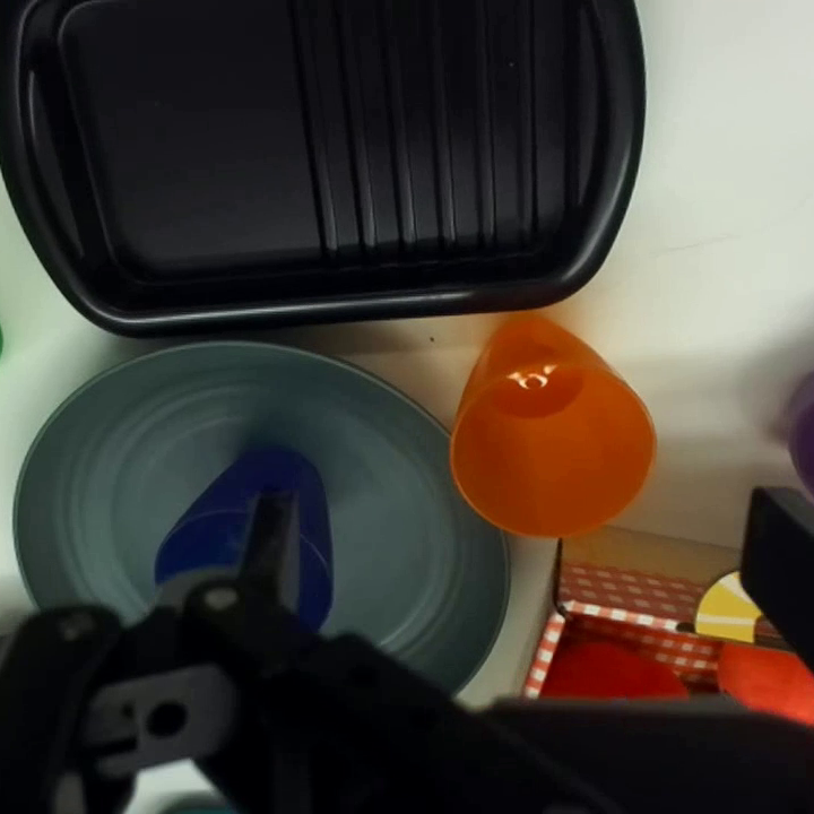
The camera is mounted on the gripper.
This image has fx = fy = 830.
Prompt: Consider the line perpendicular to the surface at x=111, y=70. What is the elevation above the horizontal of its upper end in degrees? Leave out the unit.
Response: 88

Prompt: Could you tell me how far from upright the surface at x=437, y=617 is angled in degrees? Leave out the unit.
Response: 66

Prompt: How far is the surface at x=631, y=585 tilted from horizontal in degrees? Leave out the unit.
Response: 79

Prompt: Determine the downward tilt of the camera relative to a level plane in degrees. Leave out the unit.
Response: 64

